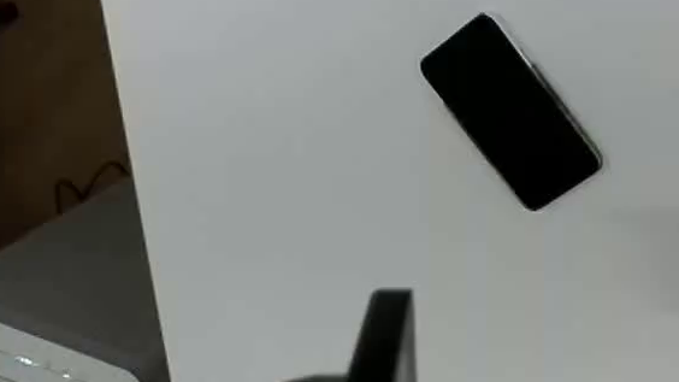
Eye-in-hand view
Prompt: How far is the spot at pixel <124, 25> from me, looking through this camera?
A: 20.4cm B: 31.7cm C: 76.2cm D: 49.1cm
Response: C

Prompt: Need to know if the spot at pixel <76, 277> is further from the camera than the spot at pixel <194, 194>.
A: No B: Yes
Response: B

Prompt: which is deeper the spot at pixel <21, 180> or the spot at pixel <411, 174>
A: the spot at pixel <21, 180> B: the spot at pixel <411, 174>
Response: A

